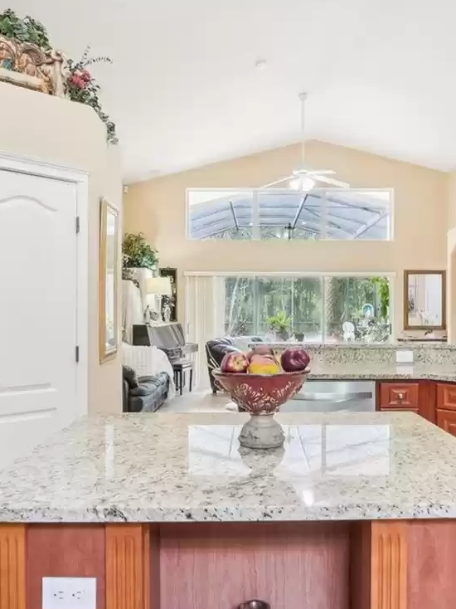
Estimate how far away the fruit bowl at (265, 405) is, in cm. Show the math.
Edge pixels: (215, 372), (308, 372)
True size ≈ 25.2 cm
Size in the image = 308 - 215 = 93 px
Focal length ≈ 600 px
Depth = focal length · true size / size in the image = 600 · 25.2 / 93 = 162.6 cm
